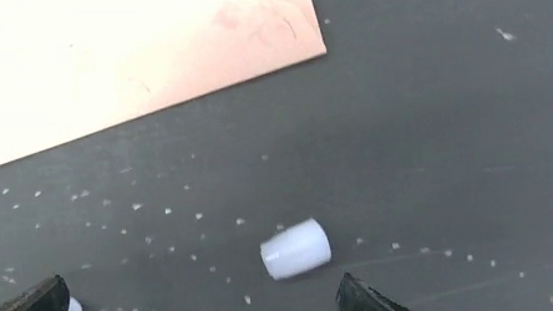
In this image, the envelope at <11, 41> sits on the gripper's left.
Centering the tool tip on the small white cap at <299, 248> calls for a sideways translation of 0.033 meters right.
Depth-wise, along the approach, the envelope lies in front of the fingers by 0.082 meters.
